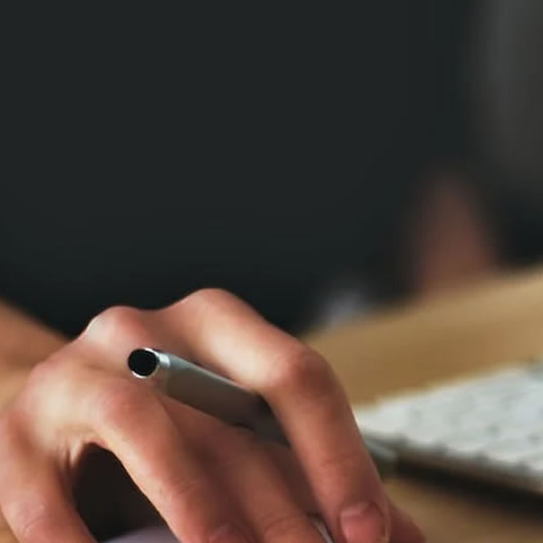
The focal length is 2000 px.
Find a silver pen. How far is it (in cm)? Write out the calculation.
Position in the image: (222, 397)
Edges: (128, 360), (393, 469)
Apparent span = √((393 - 128)² + (469 - 360)²) = 287 px
Physical span ≈ 7.9 cm
Depth = focal length × physical span / apparent span = 2000 × 7.9 / 287 = 55.1 cm
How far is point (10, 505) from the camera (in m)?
0.57
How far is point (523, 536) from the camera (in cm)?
60.6
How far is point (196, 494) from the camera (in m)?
0.54
